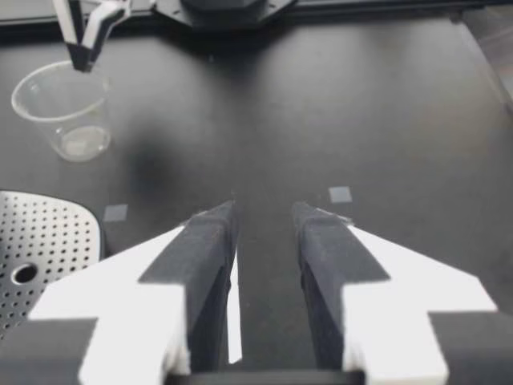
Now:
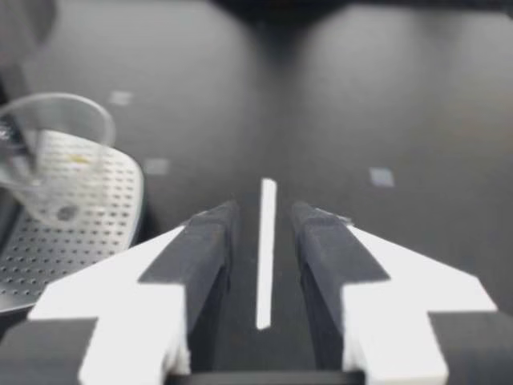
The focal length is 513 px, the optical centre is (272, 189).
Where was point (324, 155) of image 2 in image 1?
[282, 181]
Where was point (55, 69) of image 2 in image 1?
[9, 125]
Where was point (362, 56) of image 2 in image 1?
[314, 77]
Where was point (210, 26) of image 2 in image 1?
[161, 65]
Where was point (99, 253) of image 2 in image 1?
hidden
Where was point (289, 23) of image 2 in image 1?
[239, 53]
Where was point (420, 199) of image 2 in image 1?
[381, 214]
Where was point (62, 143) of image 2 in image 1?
[17, 202]
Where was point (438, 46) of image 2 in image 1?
[387, 59]
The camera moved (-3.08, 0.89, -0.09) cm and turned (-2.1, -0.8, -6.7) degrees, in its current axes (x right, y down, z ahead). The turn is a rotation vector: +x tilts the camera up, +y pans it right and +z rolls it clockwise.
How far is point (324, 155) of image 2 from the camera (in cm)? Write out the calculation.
Match in image 1: (282, 181)
Lens distortion: small
With the camera's turn undone = (282, 181) rotated by (2.1, 0.8, 6.7) degrees = (291, 164)
Disparity in x = 291 - 324 = -33 px
Pixels from centre = 291 - 272 = 19 px
Depth = (focal length × move right - pixels from centre × move ahead) / disparity = (513 × (-3.08) - 19 × (-0.09)) / (-33) = (-1580.04 - (-1.71)) / (-33) = -1578.33 / (-33) = 47.8 cm
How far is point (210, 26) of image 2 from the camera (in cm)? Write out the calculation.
Match in image 1: (161, 65)
Lens distortion: small
With the camera's turn undone = (161, 65) rotated by (2.1, 0.8, 6.7) degrees = (184, 33)
Disparity in x = 184 - 210 = -26 px
Pixels from centre = 184 - 272 = -88 px
Depth = (focal length × move right - pixels from centre × move ahead) / disparity = (513 × (-3.08) - (-88) × (-0.09)) / (-26) = (-1580.04 - 7.92) / (-26) = -1587.96 / (-26) = 61.1 cm
